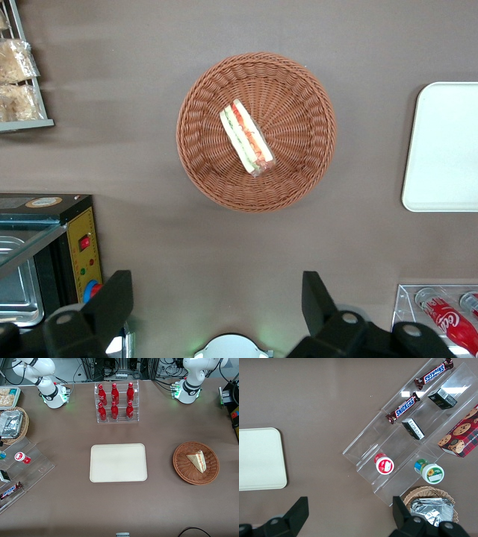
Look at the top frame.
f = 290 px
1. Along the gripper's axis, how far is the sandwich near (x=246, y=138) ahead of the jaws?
34.7 centimetres
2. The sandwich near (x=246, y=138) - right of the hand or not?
yes
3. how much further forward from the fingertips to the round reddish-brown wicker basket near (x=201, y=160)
42.6 centimetres
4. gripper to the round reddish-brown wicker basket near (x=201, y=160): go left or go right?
left
